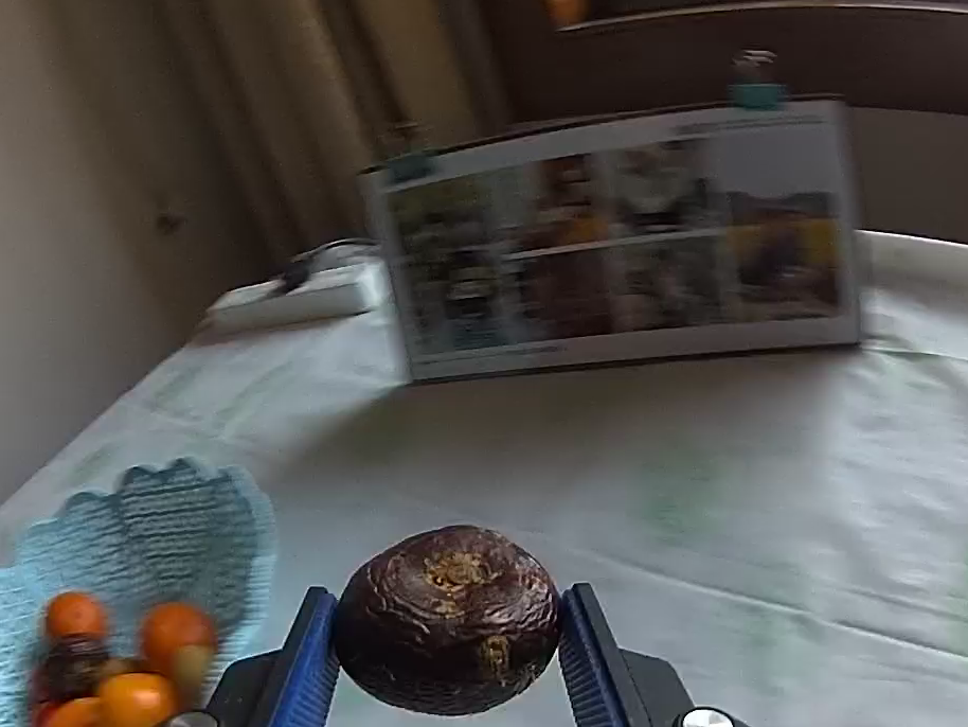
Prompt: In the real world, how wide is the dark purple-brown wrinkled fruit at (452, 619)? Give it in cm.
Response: 3.9 centimeters

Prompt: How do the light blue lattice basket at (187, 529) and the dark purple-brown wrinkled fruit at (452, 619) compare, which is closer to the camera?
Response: Should be the dark purple-brown wrinkled fruit.

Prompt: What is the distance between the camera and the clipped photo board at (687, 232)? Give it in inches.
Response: It's about 13.1 inches away.

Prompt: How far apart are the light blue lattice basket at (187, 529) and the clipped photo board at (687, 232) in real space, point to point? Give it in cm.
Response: Around 31.9 centimeters, point to point.

